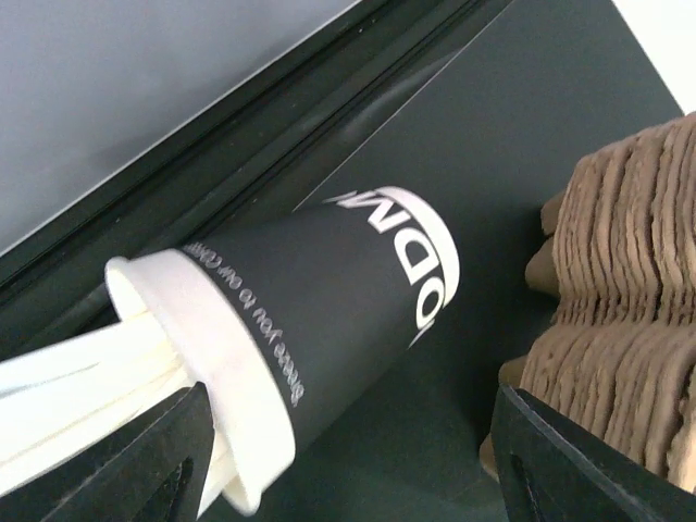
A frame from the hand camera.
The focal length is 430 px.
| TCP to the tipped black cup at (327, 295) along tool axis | 4.2 cm |
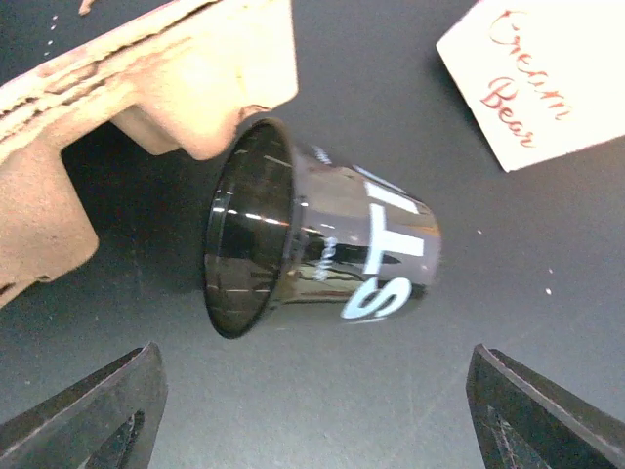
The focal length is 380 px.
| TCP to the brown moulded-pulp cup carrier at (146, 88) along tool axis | 5.8 cm |
